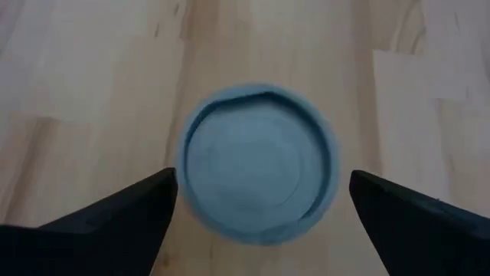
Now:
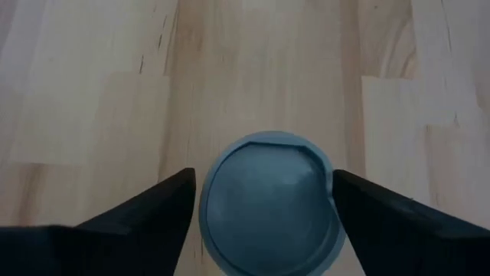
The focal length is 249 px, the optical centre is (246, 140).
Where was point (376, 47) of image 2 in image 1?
[386, 25]
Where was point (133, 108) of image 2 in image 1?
[147, 68]
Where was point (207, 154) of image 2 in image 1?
hidden
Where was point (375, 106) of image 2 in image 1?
[387, 78]
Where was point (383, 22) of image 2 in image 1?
[391, 2]
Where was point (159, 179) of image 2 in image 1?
[171, 139]
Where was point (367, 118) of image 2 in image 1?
[380, 89]
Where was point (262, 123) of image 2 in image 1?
hidden
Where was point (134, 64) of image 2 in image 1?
[150, 27]
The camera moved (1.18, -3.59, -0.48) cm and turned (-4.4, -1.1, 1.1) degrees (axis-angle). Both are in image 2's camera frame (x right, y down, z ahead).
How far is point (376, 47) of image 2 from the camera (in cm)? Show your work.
Same point in image 1: (386, 25)
Lens distortion: small
Corrected for the turn = (386, 25) rotated by (4.4, 1.1, -1.1) degrees = (396, -3)
Shift in y = -3 - 47 = -50 px
Pixels from centre = -3 - 140 = -143 px
Depth = (focal length · move down - pixels from centre · move ahead) / shift = (249 · (-3.59) - (-143) · (-0.48)) / (-50) = (-893.91 - 68.64) / (-50) = -962.55 / (-50) = 19.3 cm
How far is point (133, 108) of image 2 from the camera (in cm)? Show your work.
Same point in image 1: (147, 68)
Lens distortion: small
Corrected for the turn = (147, 68) rotated by (4.4, 1.1, -1.1) degrees = (149, 49)
Shift in y = 49 - 108 = -59 px
Pixels from centre = 49 - 140 = -91 px
Depth = (focal length · move down - pixels from centre · move ahead) / shift = (249 · (-3.59) - (-91) · (-0.48)) / (-59) = (-893.91 - 43.68) / (-59) = -937.59 / (-59) = 15.9 cm
